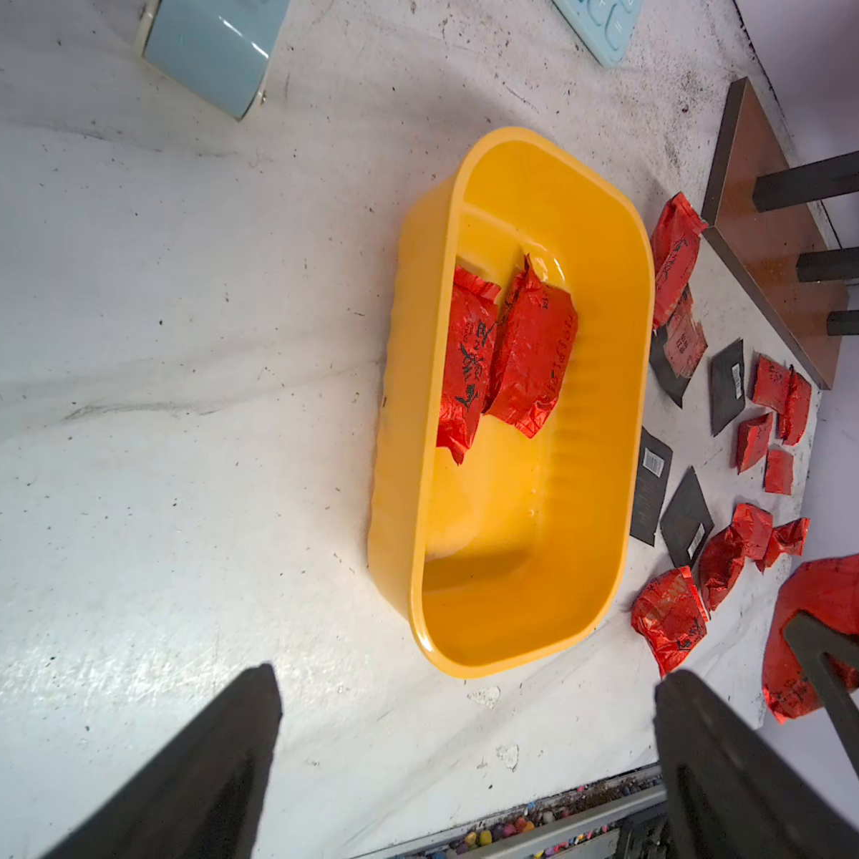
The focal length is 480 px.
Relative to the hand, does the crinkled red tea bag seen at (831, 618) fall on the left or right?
Right

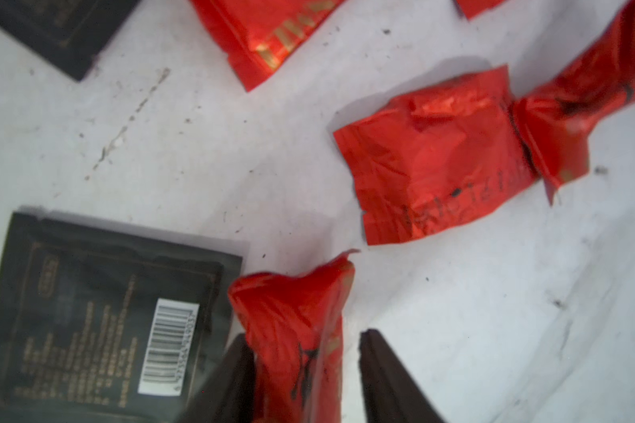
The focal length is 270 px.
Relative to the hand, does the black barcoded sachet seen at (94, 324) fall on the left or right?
Left

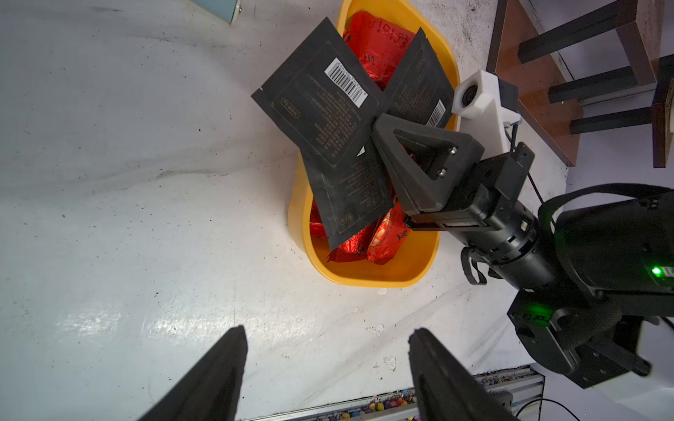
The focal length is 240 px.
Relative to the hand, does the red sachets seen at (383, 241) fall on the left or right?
Right

